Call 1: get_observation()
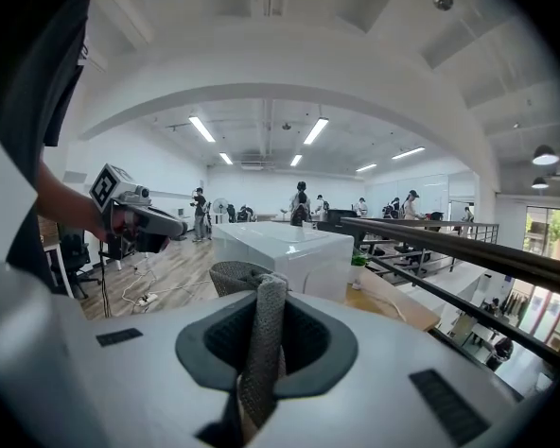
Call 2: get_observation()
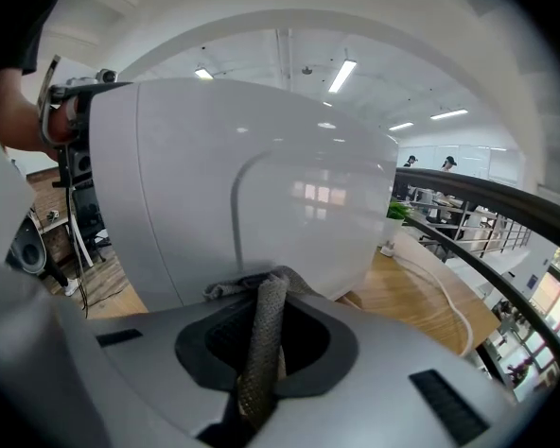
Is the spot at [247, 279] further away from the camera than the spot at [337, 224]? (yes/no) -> No
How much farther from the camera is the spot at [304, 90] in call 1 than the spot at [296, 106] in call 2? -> 0.89 metres
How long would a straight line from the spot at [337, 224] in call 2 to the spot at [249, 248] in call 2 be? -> 0.09 metres
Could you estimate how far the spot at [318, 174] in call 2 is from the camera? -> 0.11 metres
